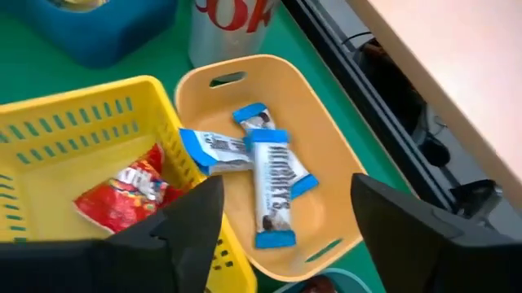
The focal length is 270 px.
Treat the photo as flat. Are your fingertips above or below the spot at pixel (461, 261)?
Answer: Above.
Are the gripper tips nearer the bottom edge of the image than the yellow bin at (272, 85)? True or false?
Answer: True.
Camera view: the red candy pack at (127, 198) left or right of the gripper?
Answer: Left.
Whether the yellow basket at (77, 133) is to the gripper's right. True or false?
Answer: False.
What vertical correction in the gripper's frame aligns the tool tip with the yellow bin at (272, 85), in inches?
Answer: 0.9 in up.
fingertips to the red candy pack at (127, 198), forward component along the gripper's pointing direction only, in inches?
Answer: 1.9 in.
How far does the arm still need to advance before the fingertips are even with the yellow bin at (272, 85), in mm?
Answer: 141 mm.
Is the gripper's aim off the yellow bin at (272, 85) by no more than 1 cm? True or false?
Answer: False.
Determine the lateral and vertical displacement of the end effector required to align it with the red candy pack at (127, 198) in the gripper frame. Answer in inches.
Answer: 3.7 in to the left, 1.3 in down.
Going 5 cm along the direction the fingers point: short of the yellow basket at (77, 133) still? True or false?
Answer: True.
